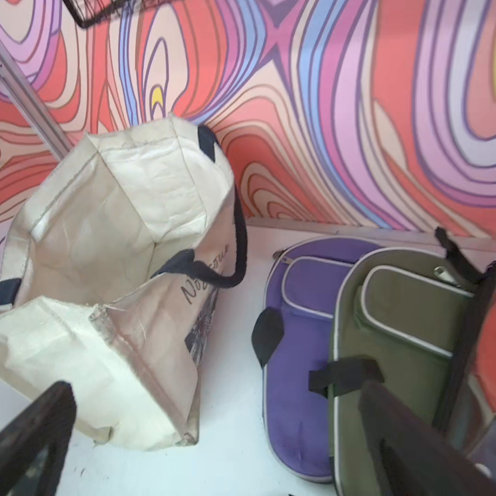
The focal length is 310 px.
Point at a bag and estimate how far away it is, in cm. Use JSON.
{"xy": [309, 269], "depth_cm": 43.9}
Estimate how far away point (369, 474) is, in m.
0.279
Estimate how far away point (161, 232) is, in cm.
58.8
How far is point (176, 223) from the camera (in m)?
0.560
